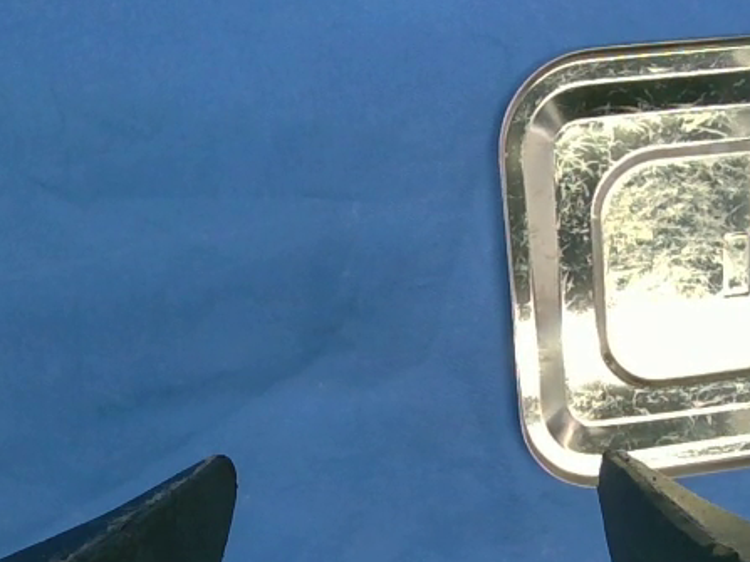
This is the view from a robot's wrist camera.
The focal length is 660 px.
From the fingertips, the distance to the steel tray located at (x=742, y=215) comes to 178 mm.
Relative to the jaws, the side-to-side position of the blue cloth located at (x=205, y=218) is 80 mm to the left.
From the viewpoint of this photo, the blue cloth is 232 mm away.
